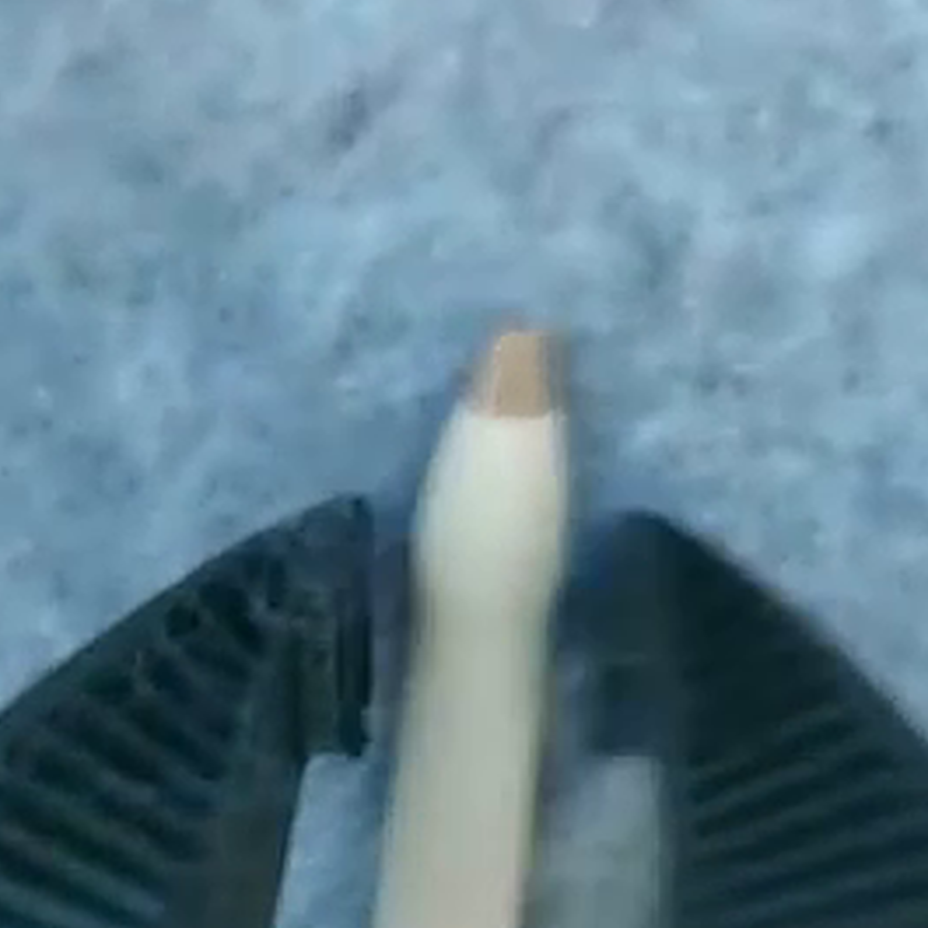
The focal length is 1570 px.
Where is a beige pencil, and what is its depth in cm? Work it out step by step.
Location: (495, 495)
Edges: (403, 707), (542, 722)
Size in the image = sqrt((542 - 403)**2 + (722 - 707)**2) = 140 px
True size ~ 1.0 cm
Distance from the camera = focal length * true size / size in the image = 1570 * 1.0 / 140 = 11.2 cm
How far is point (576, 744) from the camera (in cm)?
12.0
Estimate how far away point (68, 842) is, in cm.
8.9
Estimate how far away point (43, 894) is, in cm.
8.5
